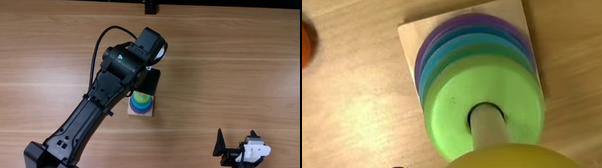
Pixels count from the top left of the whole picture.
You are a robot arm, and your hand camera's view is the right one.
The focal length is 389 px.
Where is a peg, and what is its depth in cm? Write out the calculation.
Position in the image: (490, 129)
Edge pixels: (470, 128), (504, 121)
Size in pixels = √((504 - 470)² + (128 - 121)²) = 35 px
True size ≈ 1.3 cm
Depth = focal length · true size / size in pixels = 389 · 1.3 / 35 = 14.4 cm
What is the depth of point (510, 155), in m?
0.09
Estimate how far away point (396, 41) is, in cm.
27.3
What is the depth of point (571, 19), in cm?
28.5
